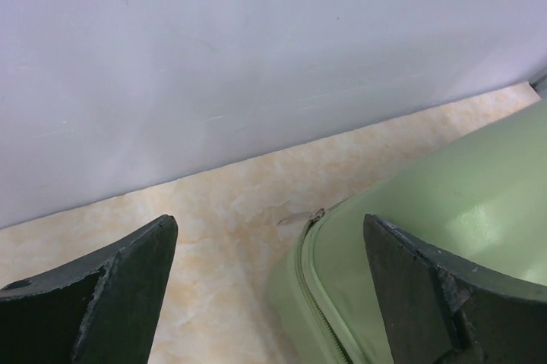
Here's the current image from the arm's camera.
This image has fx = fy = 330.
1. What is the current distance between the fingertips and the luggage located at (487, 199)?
Approximately 3.6 in
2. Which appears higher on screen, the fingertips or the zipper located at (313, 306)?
The fingertips
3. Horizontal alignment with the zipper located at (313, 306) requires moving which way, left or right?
Right
